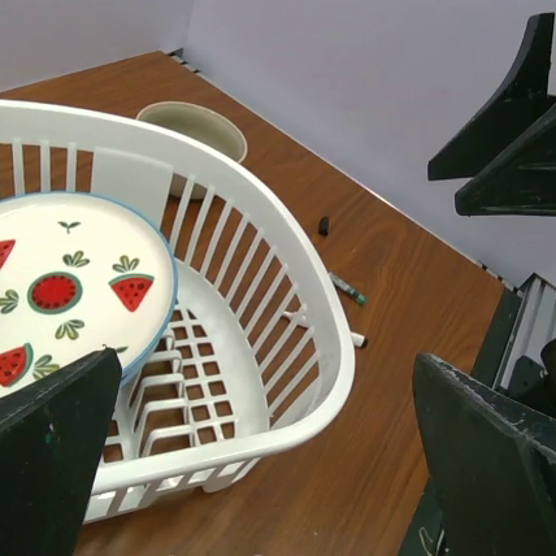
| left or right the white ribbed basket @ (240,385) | left |
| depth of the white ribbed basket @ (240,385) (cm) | 48.6 |
